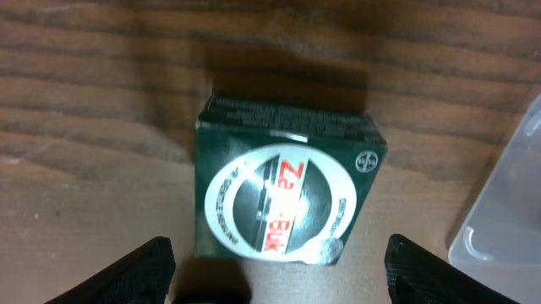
Let me know whether the green Zam-Buk box exceeds 9 cm in width.
No.

How far away does the green Zam-Buk box sit from the point where this was shot?
About 9.0 cm.

